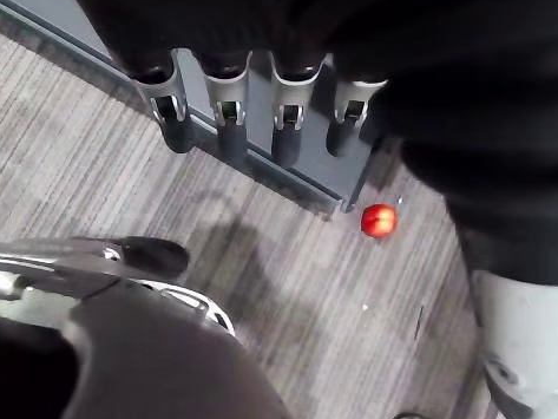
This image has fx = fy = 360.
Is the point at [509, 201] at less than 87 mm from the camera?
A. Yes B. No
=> A
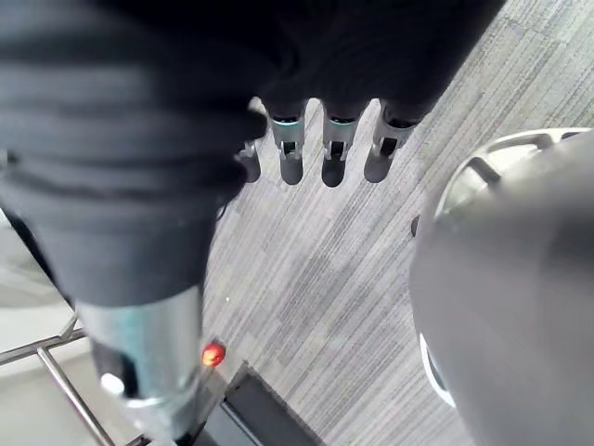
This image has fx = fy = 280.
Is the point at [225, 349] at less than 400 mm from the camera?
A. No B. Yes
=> A
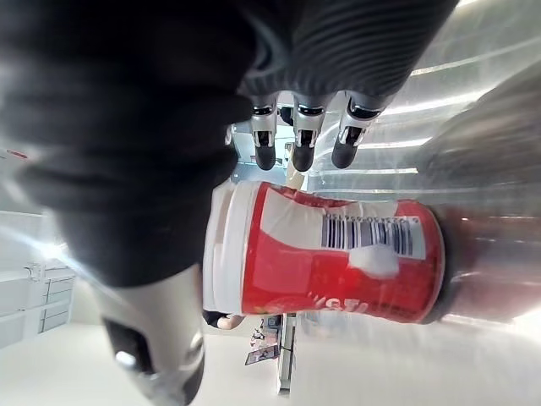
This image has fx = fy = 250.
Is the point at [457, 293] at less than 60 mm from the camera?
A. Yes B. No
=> B
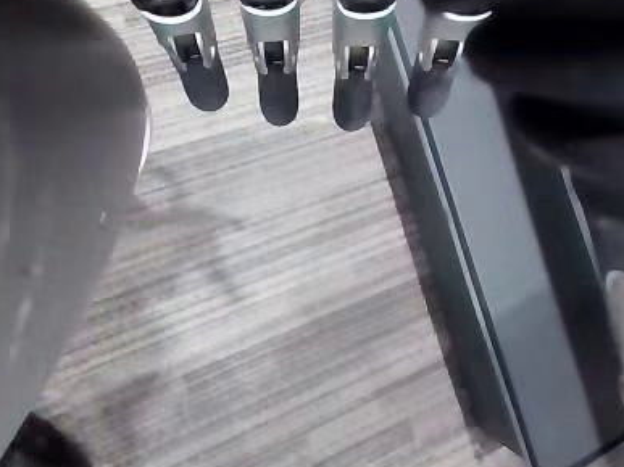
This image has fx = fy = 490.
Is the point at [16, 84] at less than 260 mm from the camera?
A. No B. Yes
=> B
